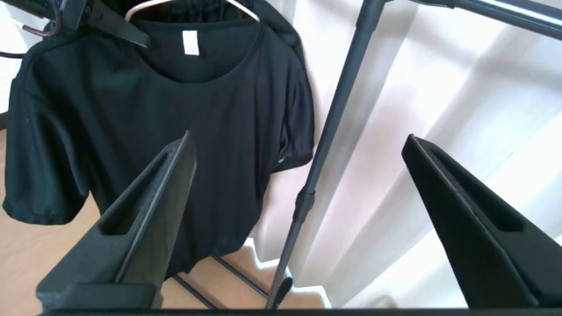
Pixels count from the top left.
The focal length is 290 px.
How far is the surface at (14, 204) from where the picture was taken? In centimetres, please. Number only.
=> 41.5
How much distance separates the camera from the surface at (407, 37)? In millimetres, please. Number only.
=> 439
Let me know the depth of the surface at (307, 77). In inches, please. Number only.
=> 22.8
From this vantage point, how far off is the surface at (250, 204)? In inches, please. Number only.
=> 29.3
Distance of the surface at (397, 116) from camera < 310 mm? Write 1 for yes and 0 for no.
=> 0
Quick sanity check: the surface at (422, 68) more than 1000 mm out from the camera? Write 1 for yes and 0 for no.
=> 0
